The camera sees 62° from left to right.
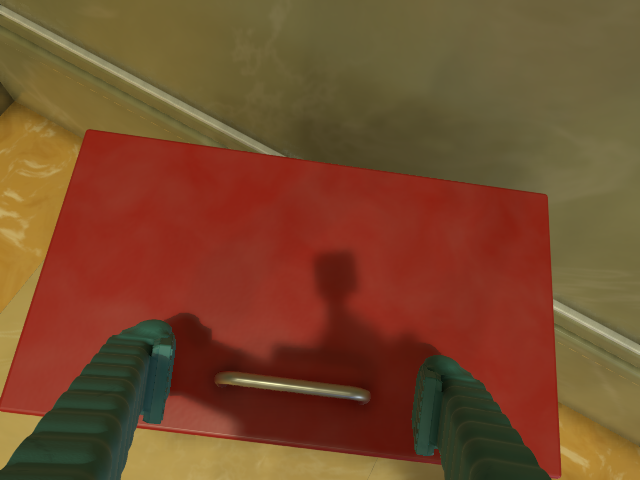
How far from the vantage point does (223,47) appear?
548 millimetres

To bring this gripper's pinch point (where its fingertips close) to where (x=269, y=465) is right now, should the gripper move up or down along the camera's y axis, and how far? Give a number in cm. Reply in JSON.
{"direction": "down", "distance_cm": 27.1}

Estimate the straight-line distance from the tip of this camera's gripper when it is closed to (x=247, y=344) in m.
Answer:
0.070

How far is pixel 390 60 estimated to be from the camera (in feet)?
1.457

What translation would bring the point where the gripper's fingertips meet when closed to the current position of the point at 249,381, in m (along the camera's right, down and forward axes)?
(-0.028, 0.006, 0.023)

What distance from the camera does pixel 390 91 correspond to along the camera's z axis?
1.563 feet

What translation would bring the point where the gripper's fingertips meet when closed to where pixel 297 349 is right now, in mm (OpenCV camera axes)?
(-1, -5, 62)

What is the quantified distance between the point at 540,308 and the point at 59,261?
334 millimetres

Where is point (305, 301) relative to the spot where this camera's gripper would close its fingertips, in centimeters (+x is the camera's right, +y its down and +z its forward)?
(0.4, -3.6, 7.4)

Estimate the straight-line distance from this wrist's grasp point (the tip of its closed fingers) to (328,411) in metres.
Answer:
0.062

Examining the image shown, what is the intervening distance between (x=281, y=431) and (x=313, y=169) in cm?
18.7

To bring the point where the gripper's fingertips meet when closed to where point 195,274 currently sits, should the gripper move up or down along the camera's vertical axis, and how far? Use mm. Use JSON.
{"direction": "up", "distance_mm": 54}

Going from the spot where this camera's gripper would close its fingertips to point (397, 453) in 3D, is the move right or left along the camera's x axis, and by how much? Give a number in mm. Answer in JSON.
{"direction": "right", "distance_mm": 62}

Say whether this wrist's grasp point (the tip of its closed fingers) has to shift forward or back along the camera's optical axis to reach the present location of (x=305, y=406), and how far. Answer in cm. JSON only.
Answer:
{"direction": "forward", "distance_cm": 5.0}

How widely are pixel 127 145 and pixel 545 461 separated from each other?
0.361 meters

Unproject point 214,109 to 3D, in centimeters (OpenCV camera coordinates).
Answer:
(-13.2, -16.3, 67.0)

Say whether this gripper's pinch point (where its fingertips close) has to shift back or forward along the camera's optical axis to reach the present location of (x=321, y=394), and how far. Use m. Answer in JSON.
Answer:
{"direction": "forward", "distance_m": 0.026}

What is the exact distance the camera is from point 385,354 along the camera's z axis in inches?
14.11

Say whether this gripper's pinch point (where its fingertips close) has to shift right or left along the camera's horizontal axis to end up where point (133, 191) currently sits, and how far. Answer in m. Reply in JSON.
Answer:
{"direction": "left", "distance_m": 0.120}

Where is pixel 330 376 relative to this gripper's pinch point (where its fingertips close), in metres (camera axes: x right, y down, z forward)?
(0.021, 0.011, 0.058)
